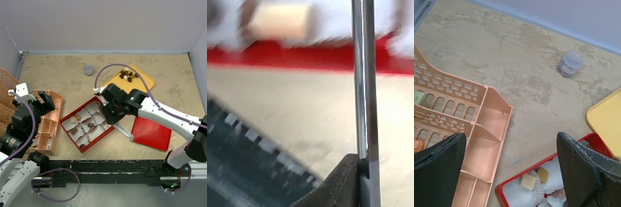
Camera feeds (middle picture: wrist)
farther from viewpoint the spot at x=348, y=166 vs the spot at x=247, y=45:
The spot at x=247, y=45
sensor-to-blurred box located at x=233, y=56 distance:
0.284 metres
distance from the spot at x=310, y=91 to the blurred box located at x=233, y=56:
0.064 metres
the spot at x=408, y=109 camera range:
0.297 metres
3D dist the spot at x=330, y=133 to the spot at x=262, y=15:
0.104 metres
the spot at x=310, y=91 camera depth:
0.318 metres
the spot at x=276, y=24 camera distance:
0.285 metres
